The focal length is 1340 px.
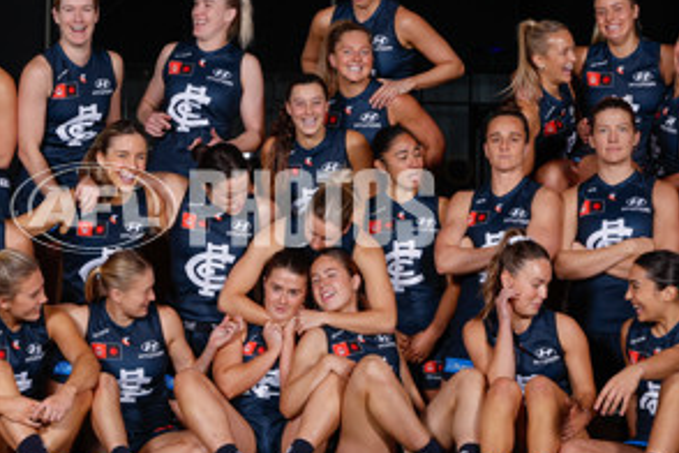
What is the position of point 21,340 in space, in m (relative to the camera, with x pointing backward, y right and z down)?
(-4.56, -1.09, 0.39)

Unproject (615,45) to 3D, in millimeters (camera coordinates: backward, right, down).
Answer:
(-5864, 1177, -778)

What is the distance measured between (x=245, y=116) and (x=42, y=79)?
907mm

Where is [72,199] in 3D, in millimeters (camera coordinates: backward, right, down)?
(-5242, -1053, -105)

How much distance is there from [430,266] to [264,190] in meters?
0.72

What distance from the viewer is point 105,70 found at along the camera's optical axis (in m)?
5.68

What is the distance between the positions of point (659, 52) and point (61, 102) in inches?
101

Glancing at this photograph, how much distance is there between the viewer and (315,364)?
465cm

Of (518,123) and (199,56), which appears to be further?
(199,56)

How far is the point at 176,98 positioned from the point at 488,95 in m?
17.5

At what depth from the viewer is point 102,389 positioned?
14.7 ft

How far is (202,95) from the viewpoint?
575 centimetres

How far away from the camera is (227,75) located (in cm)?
576

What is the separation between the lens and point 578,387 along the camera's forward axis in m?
4.48

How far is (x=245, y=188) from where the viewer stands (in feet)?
16.9

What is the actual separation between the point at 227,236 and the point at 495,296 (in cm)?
119

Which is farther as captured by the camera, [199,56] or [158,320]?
[199,56]

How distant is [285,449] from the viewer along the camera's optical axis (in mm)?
4535

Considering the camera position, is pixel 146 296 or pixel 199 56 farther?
pixel 199 56

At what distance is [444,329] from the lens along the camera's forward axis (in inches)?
207

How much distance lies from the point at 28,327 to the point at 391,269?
57.4 inches
